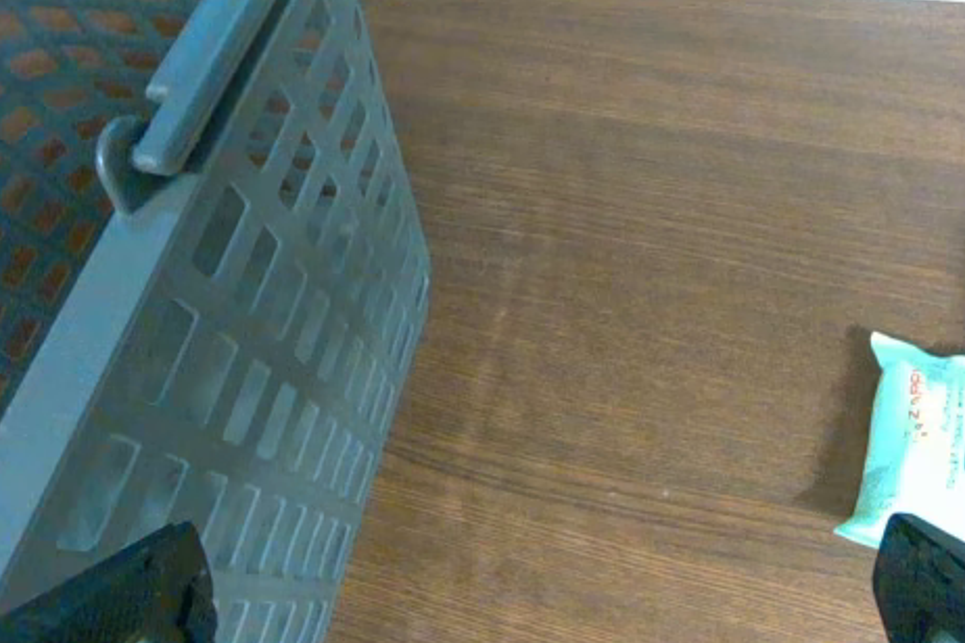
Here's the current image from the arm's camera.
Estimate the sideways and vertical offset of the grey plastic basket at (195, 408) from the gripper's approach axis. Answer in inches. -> Go 4 inches left and 1 inch down.
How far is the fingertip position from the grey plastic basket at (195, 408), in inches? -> About 5 inches.
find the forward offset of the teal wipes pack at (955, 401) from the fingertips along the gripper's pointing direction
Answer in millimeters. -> Around 215 millimeters to go.
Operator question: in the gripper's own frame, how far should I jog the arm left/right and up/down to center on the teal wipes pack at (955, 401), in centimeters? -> It's 21 centimeters right and 11 centimeters down.
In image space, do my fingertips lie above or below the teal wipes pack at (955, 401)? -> The fingertips appear below the teal wipes pack at (955, 401) in the photo.
